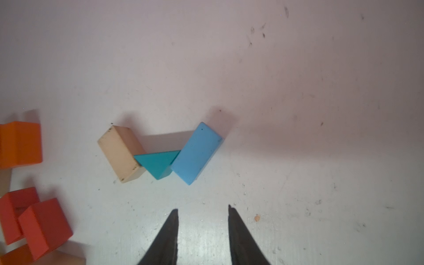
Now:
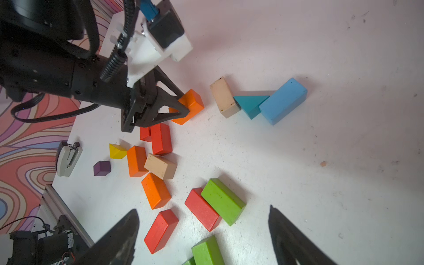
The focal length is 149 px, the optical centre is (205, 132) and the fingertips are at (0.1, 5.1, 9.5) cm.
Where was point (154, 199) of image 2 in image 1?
out of view
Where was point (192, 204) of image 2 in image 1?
out of view
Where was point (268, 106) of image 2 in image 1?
[181, 166]
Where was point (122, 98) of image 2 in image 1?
out of view
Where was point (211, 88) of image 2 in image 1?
[100, 145]
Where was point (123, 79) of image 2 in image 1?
out of view
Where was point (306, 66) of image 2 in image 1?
[217, 95]
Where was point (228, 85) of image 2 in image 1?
[123, 139]
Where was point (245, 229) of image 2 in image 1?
out of view
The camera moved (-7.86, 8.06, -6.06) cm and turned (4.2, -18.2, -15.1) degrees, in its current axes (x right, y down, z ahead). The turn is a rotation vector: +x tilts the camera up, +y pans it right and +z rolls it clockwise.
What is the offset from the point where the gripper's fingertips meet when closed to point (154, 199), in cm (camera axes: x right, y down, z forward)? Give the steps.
Match in image 1: out of view, so can't triangulate
Depth ≈ 28.1 cm
Right of the camera ≈ -9.7 cm
Down from the camera ≈ 11.8 cm
From the fingertips = (right, down, depth) - fingertips = (-9.7, 11.8, 28.1) - (0.1, 5.1, 9.5) = (-9.8, 6.7, 18.6) cm
Is that point where the fingertips would close? no
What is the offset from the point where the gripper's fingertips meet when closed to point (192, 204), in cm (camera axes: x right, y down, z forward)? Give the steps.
Match in image 1: out of view, so can't triangulate
Depth ≈ 24.4 cm
Right of the camera ≈ -2.2 cm
Down from the camera ≈ 11.0 cm
From the fingertips = (right, down, depth) - fingertips = (-2.2, 11.0, 24.4) - (0.1, 5.1, 9.5) = (-2.3, 5.9, 14.9) cm
Is that point where the fingertips would close? no
